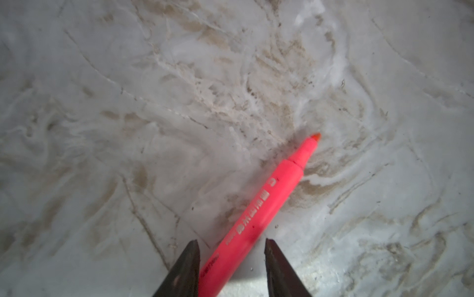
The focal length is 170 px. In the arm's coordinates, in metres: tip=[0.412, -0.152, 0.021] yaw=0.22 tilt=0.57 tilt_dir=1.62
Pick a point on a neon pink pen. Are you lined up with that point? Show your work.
Neon pink pen: pixel (269, 203)
Where the gripper would land: (234, 248)
Error right in the picture: about 0.020 m
Error up in the picture: about 0.024 m
Picture right, in the arm's axes = (cos(yaw), sin(yaw)) = (cos(0.22), sin(0.22)) = (0.976, 0.218)
Picture up, in the arm's axes = (-sin(yaw), cos(yaw)) = (-0.218, 0.976)
Move = error right * picture right + error up * picture up = 0.020 * (0.976, 0.218) + 0.024 * (-0.218, 0.976) = (0.014, 0.028) m
New position = tip + move = (0.412, -0.152) + (0.014, 0.028) = (0.426, -0.124) m
Distance to move = sqrt(0.014^2 + 0.028^2) = 0.031 m
Lined up (within 0.02 m)? 0.031 >= 0.02, so no
